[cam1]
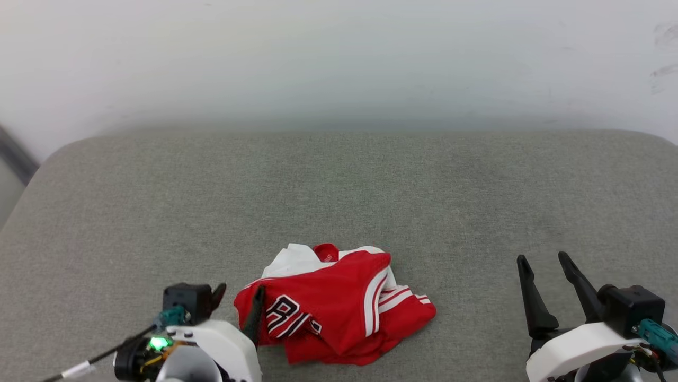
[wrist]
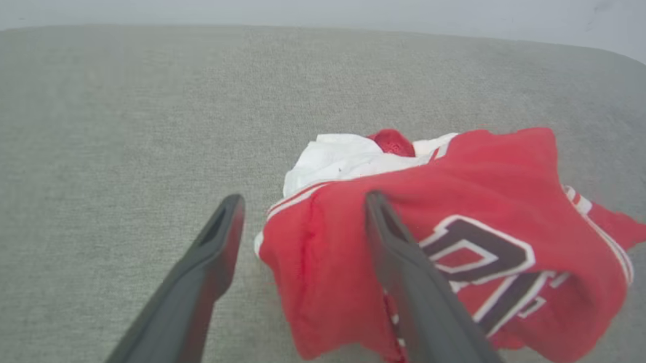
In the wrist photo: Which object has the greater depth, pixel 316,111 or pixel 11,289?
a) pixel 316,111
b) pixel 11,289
a)
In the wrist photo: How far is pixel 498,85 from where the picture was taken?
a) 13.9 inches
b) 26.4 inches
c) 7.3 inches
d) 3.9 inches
a)
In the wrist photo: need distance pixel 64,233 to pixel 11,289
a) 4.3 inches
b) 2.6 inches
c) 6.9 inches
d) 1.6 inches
d)
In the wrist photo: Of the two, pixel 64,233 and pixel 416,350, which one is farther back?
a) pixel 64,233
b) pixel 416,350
a)
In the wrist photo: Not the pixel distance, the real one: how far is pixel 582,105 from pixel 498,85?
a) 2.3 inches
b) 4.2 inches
b)
